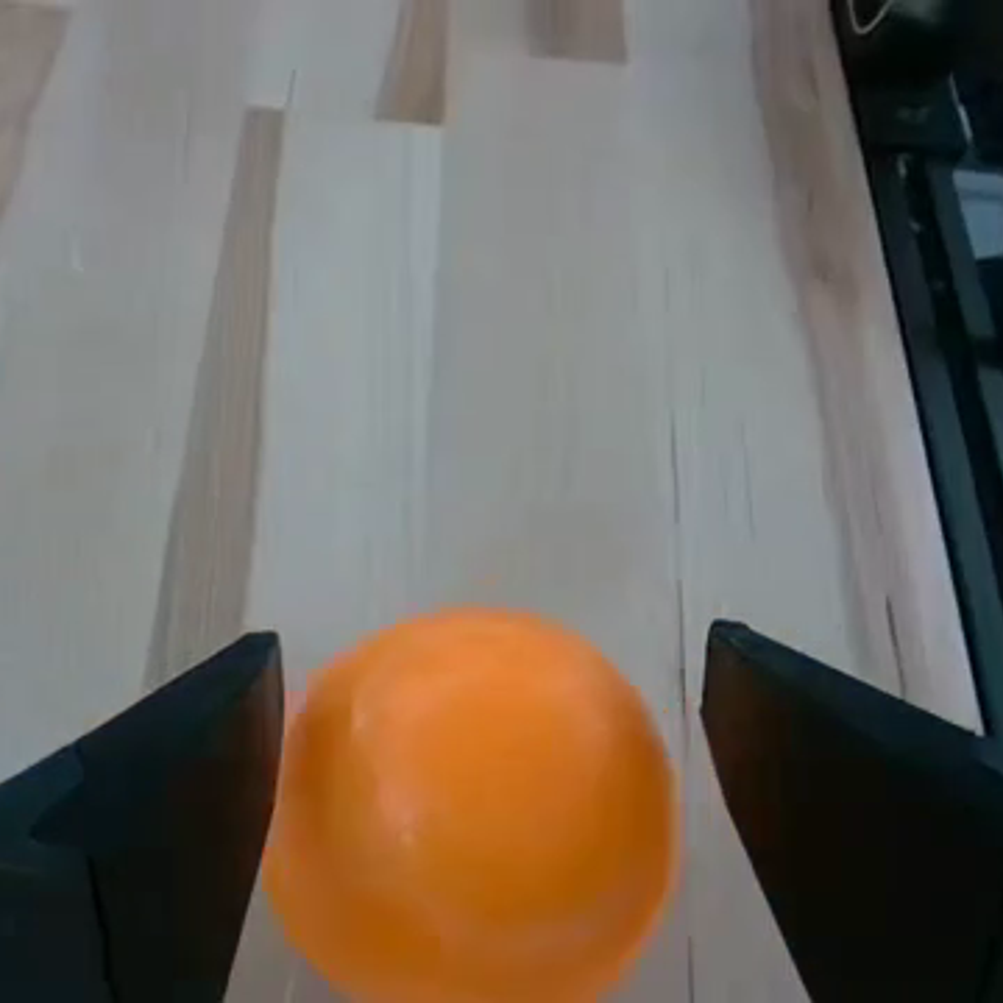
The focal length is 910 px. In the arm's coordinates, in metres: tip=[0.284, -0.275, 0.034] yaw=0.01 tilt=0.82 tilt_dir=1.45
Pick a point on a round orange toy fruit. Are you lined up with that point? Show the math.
Round orange toy fruit: at (472, 848)
Where the gripper would land, going straight down: (488, 669)
Error right in the image ≈ -0.003 m
Error up in the image ≈ -0.021 m
Image right, in the arm's axes = (cos(yaw), sin(yaw)) = (cos(0.01), sin(0.01)) = (1.000, 0.010)
Image up, in the arm's axes = (-sin(yaw), cos(yaw)) = (-0.010, 1.000)
Move = error right × image right + error up × image up = -0.003 × (1.000, 0.010) + (-0.021) × (-0.010, 1.000) = (-0.003, -0.021) m
Target = tip + move = (0.284, -0.275) + (-0.003, -0.021) = (0.281, -0.296) m
Distance to move = √((-0.003)² + (-0.021)²) = 0.021 m
Lined up (within 0.02 m)? 0.021 ≥ 0.02, so no
